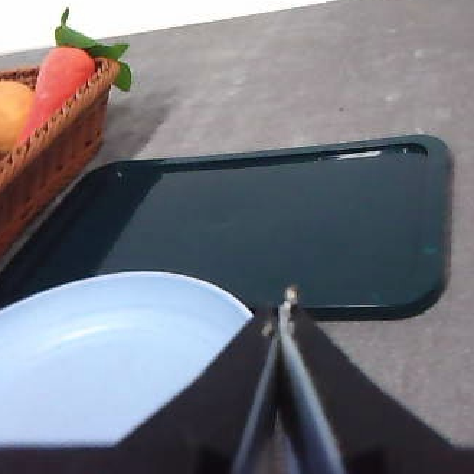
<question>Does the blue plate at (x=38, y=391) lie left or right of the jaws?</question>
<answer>left</answer>
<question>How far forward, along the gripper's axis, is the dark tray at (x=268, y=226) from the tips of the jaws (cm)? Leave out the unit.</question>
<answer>24.8</answer>
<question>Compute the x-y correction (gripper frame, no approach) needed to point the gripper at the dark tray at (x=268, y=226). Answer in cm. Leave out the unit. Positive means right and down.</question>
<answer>-0.7, 8.5</answer>
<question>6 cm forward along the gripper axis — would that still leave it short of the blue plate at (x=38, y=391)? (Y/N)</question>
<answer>Y</answer>
